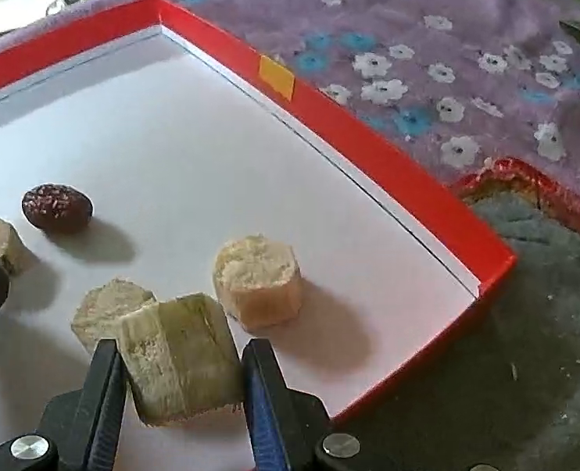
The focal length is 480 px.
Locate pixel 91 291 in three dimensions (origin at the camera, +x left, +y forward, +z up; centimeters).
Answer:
(6.0, 13.8, -1.8)

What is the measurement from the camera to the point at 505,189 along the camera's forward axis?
0.202 meters

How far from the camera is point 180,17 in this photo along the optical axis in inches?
10.26

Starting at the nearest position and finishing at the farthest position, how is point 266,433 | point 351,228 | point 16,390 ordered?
point 266,433
point 16,390
point 351,228

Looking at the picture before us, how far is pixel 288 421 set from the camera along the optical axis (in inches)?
3.35

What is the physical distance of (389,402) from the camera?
0.145m

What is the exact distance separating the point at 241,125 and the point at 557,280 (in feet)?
0.515

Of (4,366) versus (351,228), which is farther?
(351,228)

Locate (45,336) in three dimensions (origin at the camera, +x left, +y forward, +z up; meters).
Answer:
(0.082, 0.146, -0.035)

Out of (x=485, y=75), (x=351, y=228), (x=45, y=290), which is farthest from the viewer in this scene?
(x=485, y=75)

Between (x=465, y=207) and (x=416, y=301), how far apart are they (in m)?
0.036

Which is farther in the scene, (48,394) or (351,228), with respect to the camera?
(351,228)

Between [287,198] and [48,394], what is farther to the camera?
[287,198]

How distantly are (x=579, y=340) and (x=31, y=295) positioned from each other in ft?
0.681

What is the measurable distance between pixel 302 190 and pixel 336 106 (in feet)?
0.122

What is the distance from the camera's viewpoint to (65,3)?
165.9 centimetres

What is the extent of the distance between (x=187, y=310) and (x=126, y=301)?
37mm

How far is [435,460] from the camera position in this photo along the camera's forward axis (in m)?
0.133

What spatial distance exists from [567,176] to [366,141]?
0.120m

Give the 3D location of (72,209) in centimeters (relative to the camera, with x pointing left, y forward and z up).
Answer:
(8.0, 16.5, 1.0)

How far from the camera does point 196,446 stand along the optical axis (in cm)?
12.9

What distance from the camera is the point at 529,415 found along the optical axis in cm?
14.1

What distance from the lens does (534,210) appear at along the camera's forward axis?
0.194 m
